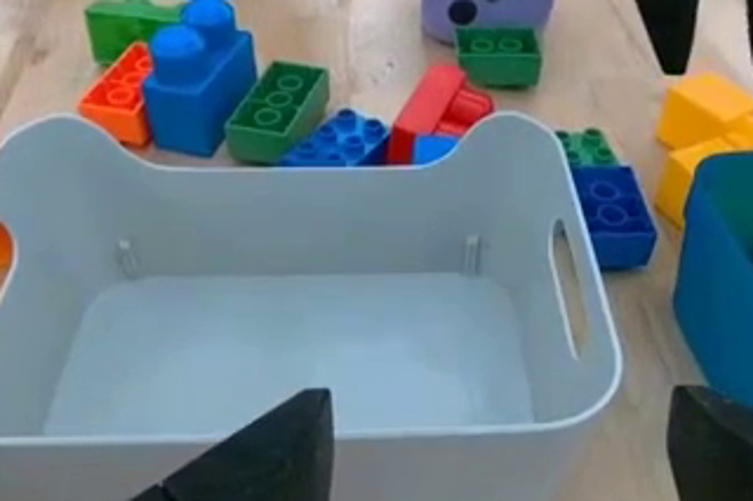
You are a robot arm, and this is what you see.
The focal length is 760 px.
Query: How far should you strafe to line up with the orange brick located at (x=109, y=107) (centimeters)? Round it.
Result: left: 17 cm
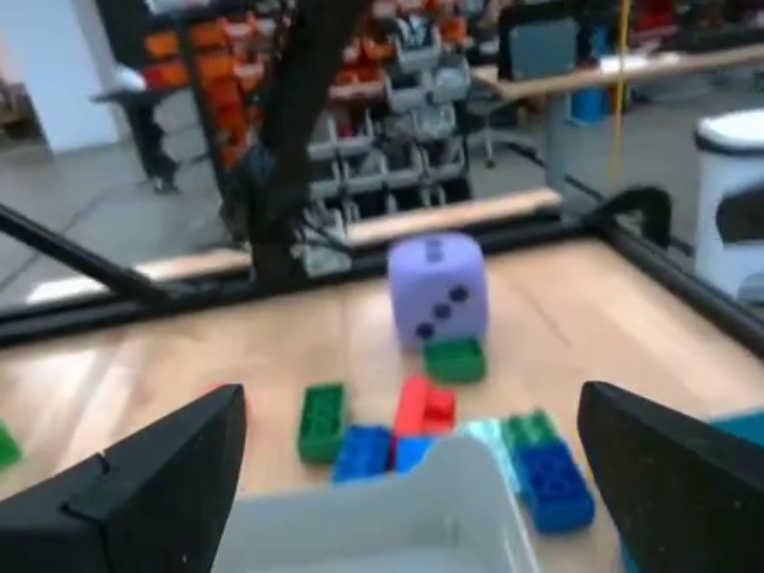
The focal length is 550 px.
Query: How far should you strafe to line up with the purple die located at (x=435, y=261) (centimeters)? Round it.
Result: right: 5 cm
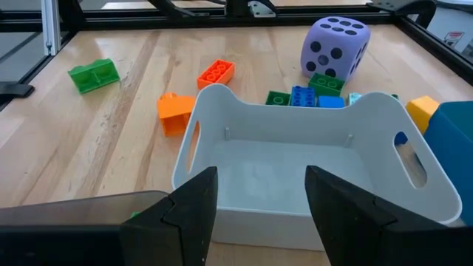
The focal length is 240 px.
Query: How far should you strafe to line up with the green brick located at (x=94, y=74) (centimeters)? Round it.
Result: left: 23 cm
